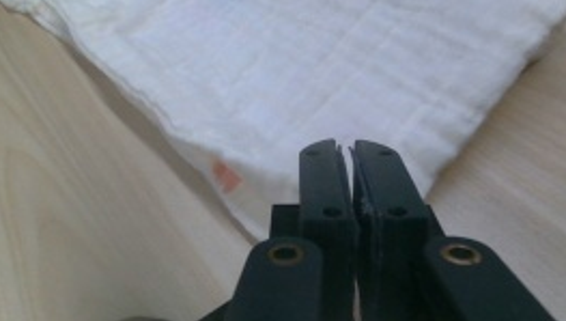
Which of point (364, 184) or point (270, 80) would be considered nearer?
point (364, 184)

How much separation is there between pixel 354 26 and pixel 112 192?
107 millimetres

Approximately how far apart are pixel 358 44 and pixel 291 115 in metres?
0.038

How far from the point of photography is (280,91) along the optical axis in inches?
6.62

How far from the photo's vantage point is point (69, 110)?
19.8 centimetres

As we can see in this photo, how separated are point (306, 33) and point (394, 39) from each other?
0.034m

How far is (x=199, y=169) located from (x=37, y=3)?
6.02 inches

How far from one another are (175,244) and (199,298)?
0.020m

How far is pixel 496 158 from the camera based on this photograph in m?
0.138

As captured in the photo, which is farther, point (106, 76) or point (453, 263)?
point (106, 76)

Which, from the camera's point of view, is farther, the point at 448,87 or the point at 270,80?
the point at 270,80

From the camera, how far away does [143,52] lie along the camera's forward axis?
0.198 m

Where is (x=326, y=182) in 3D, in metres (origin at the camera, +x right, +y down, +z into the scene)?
(0.008, 0.004, 0.088)

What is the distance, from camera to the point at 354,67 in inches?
6.50

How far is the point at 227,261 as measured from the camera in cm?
14.3

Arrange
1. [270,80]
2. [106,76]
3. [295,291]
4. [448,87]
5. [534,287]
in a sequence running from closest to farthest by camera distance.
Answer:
[295,291]
[534,287]
[448,87]
[270,80]
[106,76]

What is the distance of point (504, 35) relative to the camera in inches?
5.91

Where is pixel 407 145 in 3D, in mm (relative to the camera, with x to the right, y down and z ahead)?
(36, -4, 135)

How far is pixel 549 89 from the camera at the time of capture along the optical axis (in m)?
0.145

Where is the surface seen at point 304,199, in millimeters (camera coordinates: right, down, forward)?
(4, 7, 83)

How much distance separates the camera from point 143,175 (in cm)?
16.9

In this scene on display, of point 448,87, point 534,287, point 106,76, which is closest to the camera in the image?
point 534,287

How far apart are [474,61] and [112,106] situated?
0.454 feet
